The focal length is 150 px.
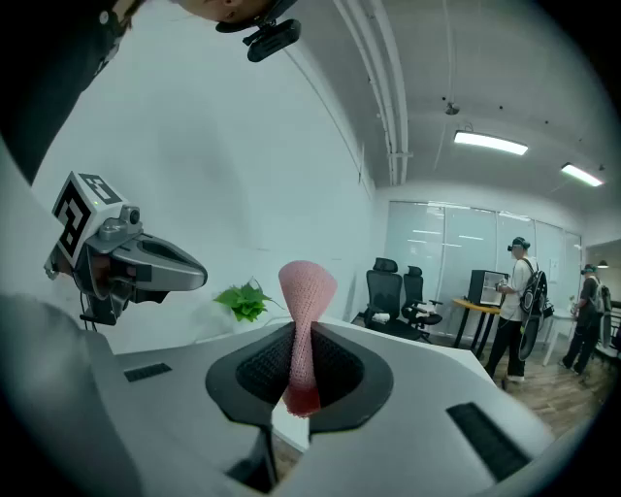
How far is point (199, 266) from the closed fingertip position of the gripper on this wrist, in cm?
14.3

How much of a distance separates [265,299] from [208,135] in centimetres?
56.6

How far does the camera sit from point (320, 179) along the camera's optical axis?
90.9 centimetres

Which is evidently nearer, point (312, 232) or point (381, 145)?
point (312, 232)

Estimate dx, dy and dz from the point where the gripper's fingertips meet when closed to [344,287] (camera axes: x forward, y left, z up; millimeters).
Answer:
(1555, -418, -383)

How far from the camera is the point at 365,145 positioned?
178.9cm

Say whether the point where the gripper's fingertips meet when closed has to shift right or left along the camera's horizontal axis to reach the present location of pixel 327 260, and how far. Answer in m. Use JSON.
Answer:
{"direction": "right", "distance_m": 0.145}

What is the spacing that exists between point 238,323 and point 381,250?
2.737 metres

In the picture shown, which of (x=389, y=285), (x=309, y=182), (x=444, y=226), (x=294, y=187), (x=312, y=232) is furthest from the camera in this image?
(x=444, y=226)

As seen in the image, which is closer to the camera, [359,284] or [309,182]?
[309,182]

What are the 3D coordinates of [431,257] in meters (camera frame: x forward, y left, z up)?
(2.229, -2.212, -0.131)

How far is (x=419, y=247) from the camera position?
2349 millimetres

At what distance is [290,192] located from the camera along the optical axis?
2.257ft

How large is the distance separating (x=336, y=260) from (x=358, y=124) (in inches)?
67.63

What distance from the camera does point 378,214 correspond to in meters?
2.727

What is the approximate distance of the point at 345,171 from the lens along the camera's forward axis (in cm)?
127.7

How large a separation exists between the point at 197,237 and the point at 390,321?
1.947m

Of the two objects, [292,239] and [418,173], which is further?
[418,173]

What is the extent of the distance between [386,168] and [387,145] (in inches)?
48.00

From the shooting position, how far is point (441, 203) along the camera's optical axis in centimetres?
216.9

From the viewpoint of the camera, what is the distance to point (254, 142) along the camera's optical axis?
47.8 centimetres

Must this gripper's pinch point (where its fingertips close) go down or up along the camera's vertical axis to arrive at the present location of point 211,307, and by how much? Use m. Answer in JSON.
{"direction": "down", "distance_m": 0.134}

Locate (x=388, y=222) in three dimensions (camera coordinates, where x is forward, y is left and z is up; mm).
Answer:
(2653, -1545, 544)

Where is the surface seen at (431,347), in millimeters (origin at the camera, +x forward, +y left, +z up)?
(460, -529, -421)

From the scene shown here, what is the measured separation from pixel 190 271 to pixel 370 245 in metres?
2.879

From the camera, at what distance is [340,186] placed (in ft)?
3.915

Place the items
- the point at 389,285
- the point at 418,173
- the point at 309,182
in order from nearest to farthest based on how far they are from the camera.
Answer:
the point at 309,182
the point at 389,285
the point at 418,173
